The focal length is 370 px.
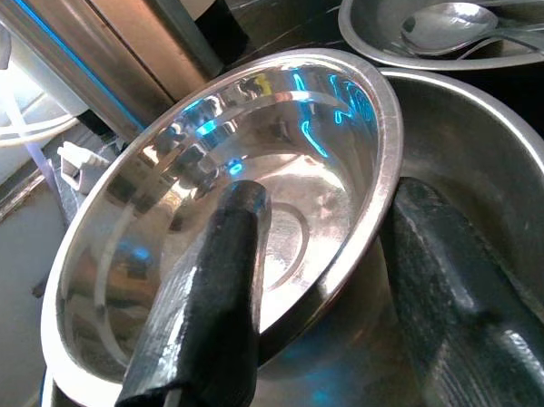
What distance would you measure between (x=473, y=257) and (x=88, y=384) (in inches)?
3.88

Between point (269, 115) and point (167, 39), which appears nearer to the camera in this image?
point (269, 115)

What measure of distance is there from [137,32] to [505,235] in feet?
0.781

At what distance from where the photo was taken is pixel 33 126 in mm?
372

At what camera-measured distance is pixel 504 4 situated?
16.7cm

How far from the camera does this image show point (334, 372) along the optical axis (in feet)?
0.384

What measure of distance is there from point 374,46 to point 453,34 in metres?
0.038

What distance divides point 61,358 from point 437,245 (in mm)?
112

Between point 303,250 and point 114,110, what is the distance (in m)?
0.183

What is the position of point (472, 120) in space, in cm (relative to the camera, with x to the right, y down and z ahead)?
(6.5, -2.7, 11.3)

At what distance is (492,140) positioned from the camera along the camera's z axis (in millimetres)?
108

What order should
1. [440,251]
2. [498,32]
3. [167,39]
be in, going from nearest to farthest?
[440,251], [498,32], [167,39]

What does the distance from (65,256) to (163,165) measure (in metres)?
0.060

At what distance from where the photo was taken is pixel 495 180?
11.2 cm

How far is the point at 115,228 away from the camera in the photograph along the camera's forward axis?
0.164 m

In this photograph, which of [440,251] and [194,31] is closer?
[440,251]

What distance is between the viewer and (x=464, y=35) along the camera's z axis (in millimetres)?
162

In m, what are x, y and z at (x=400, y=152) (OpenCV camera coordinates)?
(0.035, -0.014, 0.095)

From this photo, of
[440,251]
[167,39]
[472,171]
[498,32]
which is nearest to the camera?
[440,251]

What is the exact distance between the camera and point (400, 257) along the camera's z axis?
74 mm

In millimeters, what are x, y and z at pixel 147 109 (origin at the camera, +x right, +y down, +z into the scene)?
(-90, -69, 256)

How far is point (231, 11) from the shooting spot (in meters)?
0.396

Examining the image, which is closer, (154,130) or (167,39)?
(154,130)
